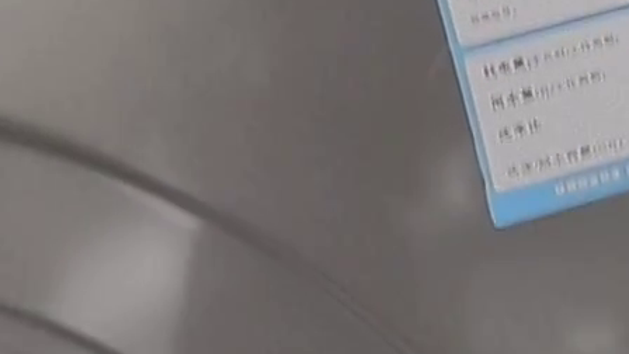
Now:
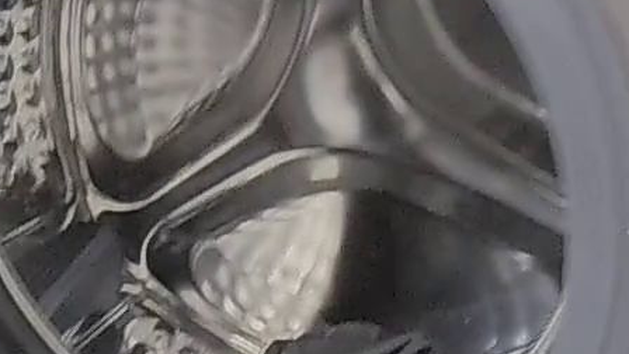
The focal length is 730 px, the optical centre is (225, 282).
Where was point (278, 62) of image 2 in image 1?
hidden
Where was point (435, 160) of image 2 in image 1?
out of view
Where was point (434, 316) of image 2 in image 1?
out of view
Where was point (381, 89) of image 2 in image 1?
out of view
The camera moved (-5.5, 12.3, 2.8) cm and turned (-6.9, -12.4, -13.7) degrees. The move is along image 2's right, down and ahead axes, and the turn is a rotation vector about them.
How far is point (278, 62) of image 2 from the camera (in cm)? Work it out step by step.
Same point in image 1: hidden, so can't triangulate
Depth ~ 49.5 cm
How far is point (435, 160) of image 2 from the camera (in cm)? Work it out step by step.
Same point in image 1: out of view, so can't triangulate
Depth ~ 48.5 cm
